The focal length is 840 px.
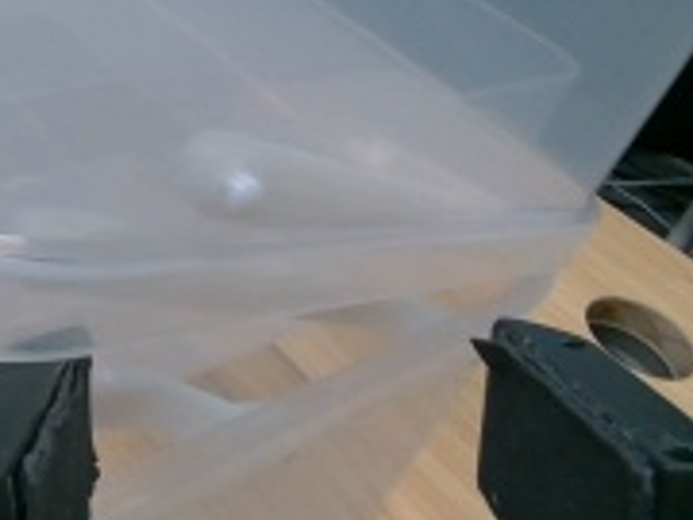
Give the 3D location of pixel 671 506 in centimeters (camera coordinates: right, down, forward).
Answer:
(2.6, 2.0, 7.2)

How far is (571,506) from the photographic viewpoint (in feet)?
0.27

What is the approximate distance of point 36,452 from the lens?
0.07 metres

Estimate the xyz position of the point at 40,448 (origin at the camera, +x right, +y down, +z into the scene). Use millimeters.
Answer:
(-27, 17, 71)

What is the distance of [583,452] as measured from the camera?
8.0 cm

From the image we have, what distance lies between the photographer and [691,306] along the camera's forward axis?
1.346 feet

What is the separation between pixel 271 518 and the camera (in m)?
0.20

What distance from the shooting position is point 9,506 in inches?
2.55

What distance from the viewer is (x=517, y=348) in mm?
95

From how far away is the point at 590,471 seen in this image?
7.9 centimetres

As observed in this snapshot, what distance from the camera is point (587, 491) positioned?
80mm
